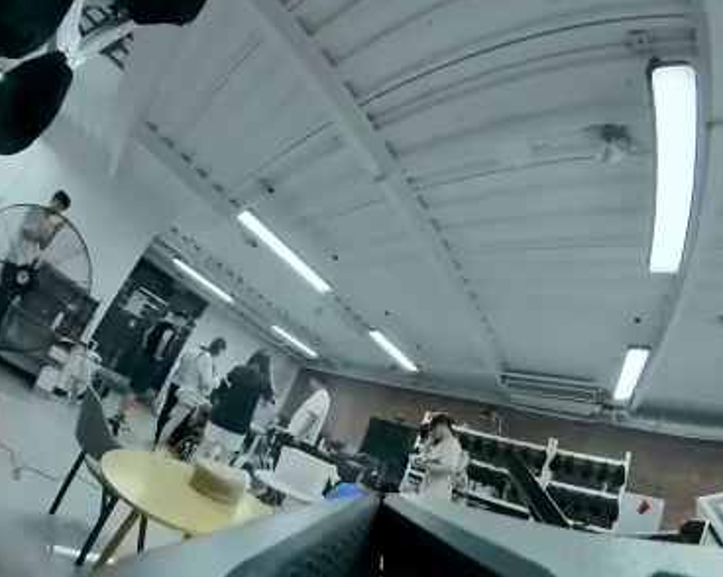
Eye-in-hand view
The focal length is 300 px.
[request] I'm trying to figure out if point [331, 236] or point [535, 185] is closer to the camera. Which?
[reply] Point [535, 185]
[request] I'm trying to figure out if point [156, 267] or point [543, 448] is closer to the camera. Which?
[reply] Point [543, 448]
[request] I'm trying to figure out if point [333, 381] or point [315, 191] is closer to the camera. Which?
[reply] Point [315, 191]
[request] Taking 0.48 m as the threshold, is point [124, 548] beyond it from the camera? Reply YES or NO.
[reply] YES
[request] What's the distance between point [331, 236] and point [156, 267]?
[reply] Roughly 3.8 m
